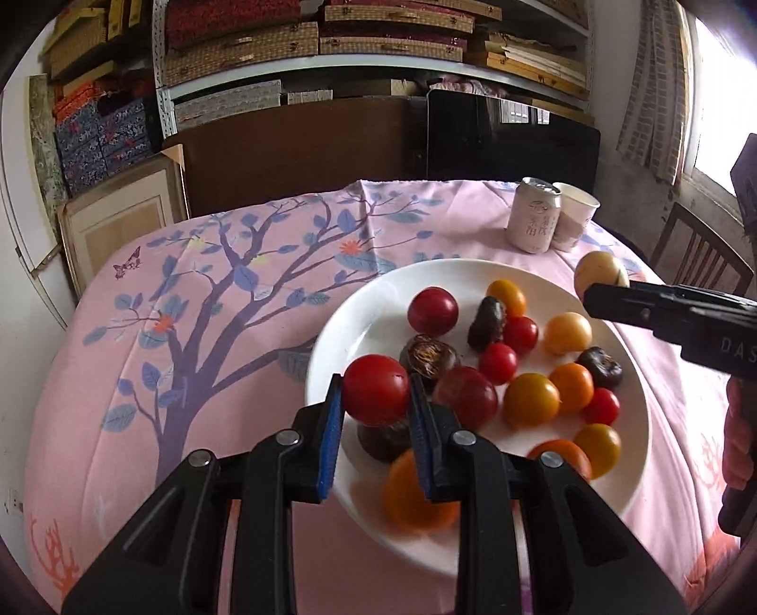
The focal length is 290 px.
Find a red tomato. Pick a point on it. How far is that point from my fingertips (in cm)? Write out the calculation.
Where the fingertips would meet: at (374, 387), depth ≈ 13.1 cm
Red tomato: at (374, 385), depth ≈ 10.9 cm
Forward = object depth - fingertip depth = 10.9 - 13.1 = -2.2 cm
Right of the fingertips ≈ 0.0 cm
Down from the fingertips ≈ -0.7 cm
Straight-line distance = √(forward² + right² + down²) = √((-2.2)² + 0.0² + (-0.7)²) = 2.3 cm
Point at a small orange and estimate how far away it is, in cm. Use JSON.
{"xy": [406, 505], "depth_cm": 10.5}
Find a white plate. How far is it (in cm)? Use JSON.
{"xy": [369, 323], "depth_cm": 22.0}
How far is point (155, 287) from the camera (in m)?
0.284
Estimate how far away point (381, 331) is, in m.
0.222
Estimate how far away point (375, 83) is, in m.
0.841
